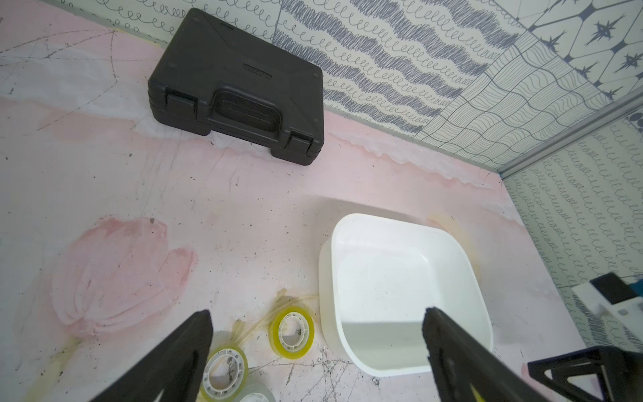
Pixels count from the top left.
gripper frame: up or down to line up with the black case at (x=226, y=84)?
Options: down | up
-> up
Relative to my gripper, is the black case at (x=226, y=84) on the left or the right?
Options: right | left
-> left
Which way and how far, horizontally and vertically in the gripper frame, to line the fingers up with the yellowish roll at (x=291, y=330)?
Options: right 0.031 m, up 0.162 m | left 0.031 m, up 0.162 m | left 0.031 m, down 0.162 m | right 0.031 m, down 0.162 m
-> left 0.031 m, down 0.162 m
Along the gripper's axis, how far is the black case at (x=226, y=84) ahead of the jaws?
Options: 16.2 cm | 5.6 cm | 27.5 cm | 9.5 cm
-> 27.5 cm
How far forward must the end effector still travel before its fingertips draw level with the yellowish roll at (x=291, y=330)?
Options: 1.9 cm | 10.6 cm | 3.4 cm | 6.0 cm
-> 10.6 cm
